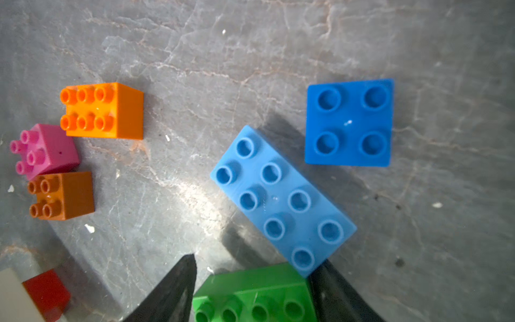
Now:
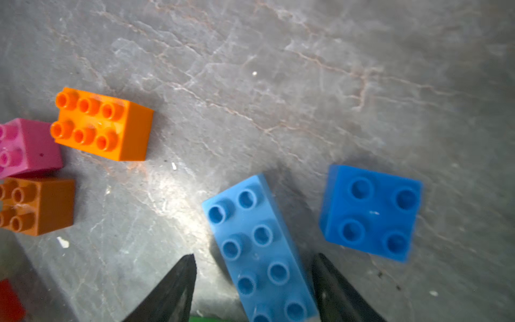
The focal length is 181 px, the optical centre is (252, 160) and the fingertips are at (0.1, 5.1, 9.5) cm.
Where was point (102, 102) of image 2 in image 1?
[95, 88]
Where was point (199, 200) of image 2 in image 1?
[194, 164]
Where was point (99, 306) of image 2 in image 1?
[125, 279]
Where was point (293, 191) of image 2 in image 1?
[277, 134]
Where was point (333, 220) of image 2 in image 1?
[308, 140]
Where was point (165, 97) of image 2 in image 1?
[151, 77]
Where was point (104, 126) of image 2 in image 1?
[101, 110]
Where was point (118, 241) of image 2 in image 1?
[132, 217]
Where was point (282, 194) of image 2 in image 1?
[268, 138]
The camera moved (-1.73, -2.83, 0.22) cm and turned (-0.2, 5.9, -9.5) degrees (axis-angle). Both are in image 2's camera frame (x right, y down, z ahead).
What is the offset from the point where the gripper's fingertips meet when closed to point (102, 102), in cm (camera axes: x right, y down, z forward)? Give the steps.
In image 1: (95, 88)
Lens distortion: small
With the camera's turn undone = (95, 88) rotated by (0.2, -5.9, 9.5) degrees = (75, 51)
Shift in y = 51 - 102 = -51 px
Pixels from centre = 51 - 160 = -109 px
Depth = (focal length × move down - pixels from centre × move ahead) / shift = (181 × (-2.83) - (-109) × 0.22) / (-51) = (-512.23 - (-23.98)) / (-51) = -488.25 / (-51) = 9.6 cm
Right of the camera ≈ -8.0 cm
Down from the camera ≈ -2.9 cm
Offset = (right, down, depth) - fingertips = (-8.0, -2.9, 9.6) - (0.1, 5.1, 9.5) = (-8.1, -8.0, 0.1) cm
Between the fingers? no
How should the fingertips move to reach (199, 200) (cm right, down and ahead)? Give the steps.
In image 1: (194, 164)
Lens distortion: small
With the camera's turn undone = (194, 164) rotated by (0.2, -5.9, 9.5) degrees = (173, 152)
Shift in y = 152 - 200 = -48 px
Pixels from centre = 152 - 160 = -8 px
Depth = (focal length × move down - pixels from centre × move ahead) / shift = (181 × (-2.83) - (-8) × 0.22) / (-48) = (-512.23 - (-1.76)) / (-48) = -510.47 / (-48) = 10.6 cm
Right of the camera = (x - centre x) × depth / focal length = (199 - 252) × 10.6 / 181 = -3.1 cm
Down from the camera = (y - centre y) × depth / focal length = (200 - 160) × 10.6 / 181 = 2.3 cm
Offset = (right, down, depth) - fingertips = (-3.1, 2.3, 10.6) - (0.1, 5.1, 9.5) = (-3.2, -2.8, 1.1) cm
Between the fingers? no
